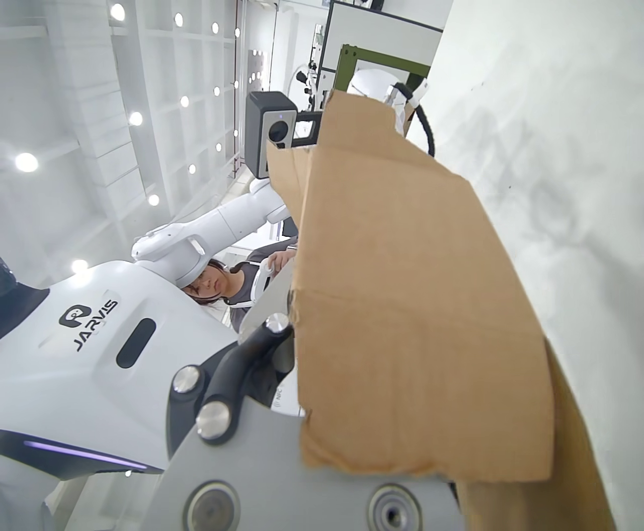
- Depth estimate for the surface at x=472, y=357, please. Measure in metres.
- The range from the camera to the surface at x=472, y=357 is 0.058 meters.
- For this image, determine the depth of the surface at x=107, y=26. Measure in metres.
- The photo places the surface at x=107, y=26 at a depth of 3.487 meters.
- Let me know whether the surface at x=163, y=186 is farther from the camera than 9 meters.
- no
- Compared with the surface at x=366, y=275, is the surface at x=195, y=127 farther from the camera?
- yes
- From this vantage point, how far off is the surface at x=541, y=442? Measure in metres.
- The distance from the camera to the surface at x=541, y=442 is 0.050 meters.
